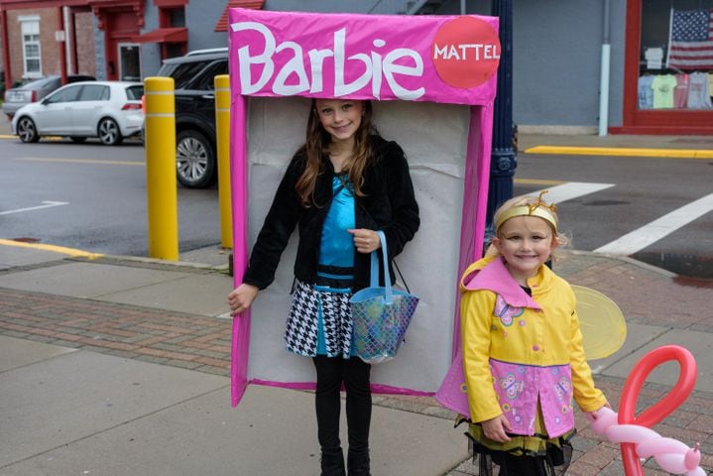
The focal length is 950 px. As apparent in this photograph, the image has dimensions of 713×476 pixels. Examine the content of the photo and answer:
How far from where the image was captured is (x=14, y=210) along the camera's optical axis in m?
12.5

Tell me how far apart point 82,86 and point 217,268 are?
587 inches

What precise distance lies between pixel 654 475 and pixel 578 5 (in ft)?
62.0

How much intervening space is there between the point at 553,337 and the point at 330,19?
1.41m

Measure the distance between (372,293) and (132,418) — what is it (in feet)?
5.88

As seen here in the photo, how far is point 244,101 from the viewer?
365cm

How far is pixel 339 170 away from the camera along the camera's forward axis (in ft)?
11.8

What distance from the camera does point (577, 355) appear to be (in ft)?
10.2

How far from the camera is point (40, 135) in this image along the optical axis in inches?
899

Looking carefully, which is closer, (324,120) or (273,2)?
(324,120)

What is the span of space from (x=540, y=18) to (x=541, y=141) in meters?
3.15

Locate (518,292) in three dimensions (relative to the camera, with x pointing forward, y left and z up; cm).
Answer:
(301, -51, -17)

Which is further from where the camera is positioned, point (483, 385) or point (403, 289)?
point (403, 289)

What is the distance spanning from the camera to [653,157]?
17.6m

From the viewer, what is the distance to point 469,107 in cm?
373

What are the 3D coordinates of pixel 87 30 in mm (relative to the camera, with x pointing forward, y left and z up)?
(33906, 9632, 7446)

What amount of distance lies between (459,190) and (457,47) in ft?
2.11

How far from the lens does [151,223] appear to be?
29.3 feet

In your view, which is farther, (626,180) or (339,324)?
(626,180)

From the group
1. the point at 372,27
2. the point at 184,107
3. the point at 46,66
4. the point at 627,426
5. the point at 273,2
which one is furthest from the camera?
the point at 46,66

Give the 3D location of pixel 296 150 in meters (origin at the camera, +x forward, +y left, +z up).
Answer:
(3.82, 0.24, 0.35)

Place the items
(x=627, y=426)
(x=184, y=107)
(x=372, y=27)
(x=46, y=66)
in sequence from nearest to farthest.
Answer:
(x=627, y=426) → (x=372, y=27) → (x=184, y=107) → (x=46, y=66)

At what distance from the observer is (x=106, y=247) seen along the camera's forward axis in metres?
9.93
